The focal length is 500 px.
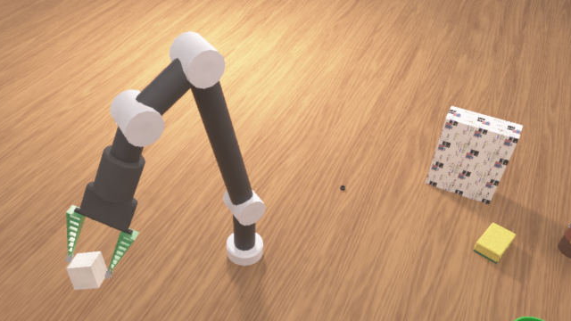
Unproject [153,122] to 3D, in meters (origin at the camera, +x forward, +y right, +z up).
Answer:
(0.756, -0.204, 0.059)

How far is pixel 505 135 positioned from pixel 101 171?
895 mm

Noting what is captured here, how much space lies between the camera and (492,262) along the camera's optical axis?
1.168 meters

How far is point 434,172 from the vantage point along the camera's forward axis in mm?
1329

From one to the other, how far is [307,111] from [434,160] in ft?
1.482

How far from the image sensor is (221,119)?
846 mm

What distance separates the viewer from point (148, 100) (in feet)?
2.467

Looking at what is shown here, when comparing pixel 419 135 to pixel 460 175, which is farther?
pixel 419 135

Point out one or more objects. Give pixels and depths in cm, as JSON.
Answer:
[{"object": "box", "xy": [472, 154], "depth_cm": 125.0}, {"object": "sponge", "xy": [494, 242], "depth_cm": 117.1}, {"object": "block", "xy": [86, 270], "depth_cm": 86.9}]

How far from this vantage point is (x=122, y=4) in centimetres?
217.6

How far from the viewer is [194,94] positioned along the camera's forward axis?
31.72 inches

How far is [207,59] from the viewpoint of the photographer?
748 mm

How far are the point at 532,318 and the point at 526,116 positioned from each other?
33.97 inches

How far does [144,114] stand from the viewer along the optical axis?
2.421 ft

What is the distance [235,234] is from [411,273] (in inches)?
15.96

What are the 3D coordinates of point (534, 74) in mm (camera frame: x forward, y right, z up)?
(1820, 860, 297)
